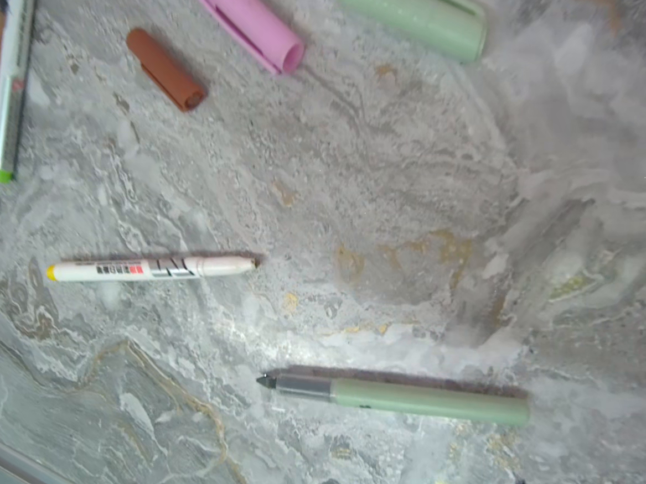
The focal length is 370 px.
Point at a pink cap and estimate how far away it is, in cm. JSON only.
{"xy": [247, 18], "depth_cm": 15.2}
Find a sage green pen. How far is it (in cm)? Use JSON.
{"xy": [361, 394], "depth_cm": 16.7}
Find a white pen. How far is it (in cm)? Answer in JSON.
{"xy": [187, 267], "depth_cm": 18.3}
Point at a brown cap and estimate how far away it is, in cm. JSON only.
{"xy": [162, 68], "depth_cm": 16.8}
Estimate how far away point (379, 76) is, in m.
0.15
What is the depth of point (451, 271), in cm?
15.6
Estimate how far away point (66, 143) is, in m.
0.20
